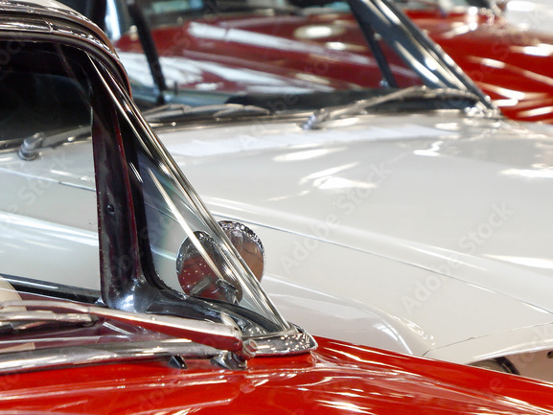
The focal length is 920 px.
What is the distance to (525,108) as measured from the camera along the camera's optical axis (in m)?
4.19

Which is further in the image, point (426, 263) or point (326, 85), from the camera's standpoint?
point (326, 85)

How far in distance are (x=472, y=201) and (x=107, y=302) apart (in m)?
1.15

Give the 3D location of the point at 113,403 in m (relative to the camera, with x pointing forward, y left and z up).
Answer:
(1.25, 0.22, -0.27)

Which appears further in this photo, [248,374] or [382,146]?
[382,146]

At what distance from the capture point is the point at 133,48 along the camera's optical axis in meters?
3.13

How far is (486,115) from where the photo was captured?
3354 millimetres

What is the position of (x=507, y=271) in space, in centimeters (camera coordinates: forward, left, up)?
(217, -53, -15)

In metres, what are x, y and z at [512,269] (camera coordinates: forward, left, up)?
(2.17, -0.55, -0.14)

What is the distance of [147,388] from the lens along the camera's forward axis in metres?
1.32

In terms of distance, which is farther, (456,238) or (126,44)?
(126,44)

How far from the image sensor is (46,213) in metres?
1.88

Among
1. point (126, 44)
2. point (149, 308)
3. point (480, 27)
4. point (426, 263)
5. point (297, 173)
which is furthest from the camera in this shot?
point (480, 27)

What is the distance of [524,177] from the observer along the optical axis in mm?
2612

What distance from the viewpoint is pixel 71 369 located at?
1333 mm

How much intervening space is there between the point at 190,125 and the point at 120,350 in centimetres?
150

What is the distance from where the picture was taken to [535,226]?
91.3 inches

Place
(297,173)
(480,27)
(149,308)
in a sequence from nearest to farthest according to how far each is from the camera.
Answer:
(149,308)
(297,173)
(480,27)

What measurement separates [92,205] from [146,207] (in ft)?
0.44

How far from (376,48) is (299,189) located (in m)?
1.15

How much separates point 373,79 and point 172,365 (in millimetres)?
2192

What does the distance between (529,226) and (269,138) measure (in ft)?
2.84

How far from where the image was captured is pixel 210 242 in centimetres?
165
